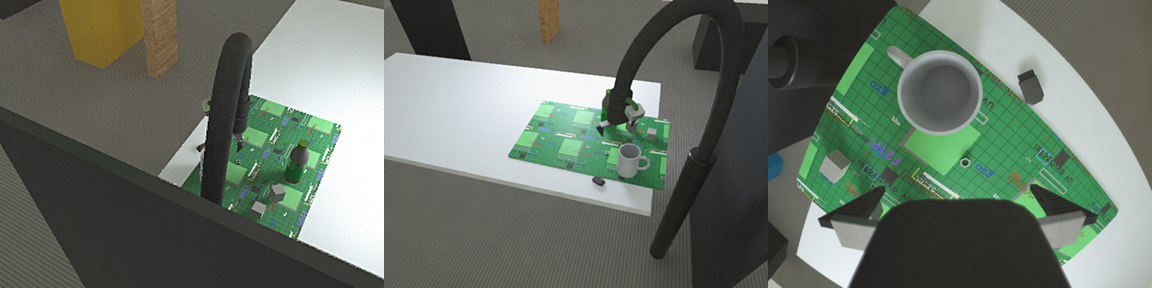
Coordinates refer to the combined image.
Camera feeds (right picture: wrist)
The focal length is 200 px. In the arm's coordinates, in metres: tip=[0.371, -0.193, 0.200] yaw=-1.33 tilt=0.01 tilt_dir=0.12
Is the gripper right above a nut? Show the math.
Nut: pixel (965, 164)
Spot straight below the gripper: (956, 138)
Gap right in the picture ≈ 0.010 m
Gap up in the picture ≈ -0.036 m
Picture right, in the arm's axes = (cos(yaw), sin(yaw)) = (cos(-1.33), sin(-1.33)) = (0.238, -0.971)
Picture up, in the arm's axes = (-sin(yaw), cos(yaw)) = (0.971, 0.238)
Move = gap right × picture right + gap up × picture up = 0.010 × (0.238, -0.971) + (-0.036) × (0.971, 0.238) = (-0.033, -0.018) m
Goal = tip + move = (0.371, -0.193) + (-0.033, -0.018) = (0.338, -0.211) m
Length of the move = √((-0.033)² + (-0.018)²) = 0.038 m
Lined up (within 0.02 m)? 0.038 ≥ 0.02, so no
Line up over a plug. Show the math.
Plug: pixel (1030, 87)
Spot straight below the gripper: (956, 138)
Gap right in the picture ≈ 0.094 m
Gap up in the picture ≈ 0.067 m
Picture right, in the arm's axes = (cos(yaw), sin(yaw)) = (cos(-1.33), sin(-1.33)) = (0.238, -0.971)
Picture up, in the arm's axes = (-sin(yaw), cos(yaw)) = (0.971, 0.238)
Move = gap right × picture right + gap up × picture up = 0.094 × (0.238, -0.971) + 0.067 × (0.971, 0.238) = (0.087, -0.075) m
Goal = tip + move = (0.371, -0.193) + (0.087, -0.075) = (0.458, -0.268) m
Length of the move = √(0.087² + (-0.075)²) = 0.115 m
Lined up to begin with (within 0.02 m)? 0.115 ≥ 0.02, so no
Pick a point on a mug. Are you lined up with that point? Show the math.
Mug: pixel (938, 90)
Spot straight below the gripper: (956, 138)
Gap right in the picture ≈ -0.023 m
Gap up in the picture ≈ 0.062 m
Picture right, in the arm's axes = (cos(yaw), sin(yaw)) = (cos(-1.33), sin(-1.33)) = (0.238, -0.971)
Picture up, in the arm's axes = (-sin(yaw), cos(yaw)) = (0.971, 0.238)
Move = gap right × picture right + gap up × picture up = -0.023 × (0.238, -0.971) + 0.062 × (0.971, 0.238) = (0.055, 0.037) m
Goal = tip + move = (0.371, -0.193) + (0.055, 0.037) = (0.426, -0.156) m
Length of the move = √(0.055² + 0.037²) = 0.066 m
Lined up (within 0.02 m)? 0.066 ≥ 0.02, so no
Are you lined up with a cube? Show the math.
Cube: pixel (835, 166)
Spot straight below the gripper: (956, 138)
Gap right in the picture ≈ -0.170 m
Gap up in the picture ≈ -0.029 m
Picture right, in the arm's axes = (cos(yaw), sin(yaw)) = (cos(-1.33), sin(-1.33)) = (0.238, -0.971)
Picture up, in the arm's axes = (-sin(yaw), cos(yaw)) = (0.971, 0.238)
Move = gap right × picture right + gap up × picture up = -0.170 × (0.238, -0.971) + (-0.029) × (0.971, 0.238) = (-0.069, 0.158) m
Goal = tip + move = (0.371, -0.193) + (-0.069, 0.158) = (0.302, -0.035) m
Length of the move = √((-0.069)² + 0.158²) = 0.172 m
Lined up (within 0.02 m)? 0.172 ≥ 0.02, so no
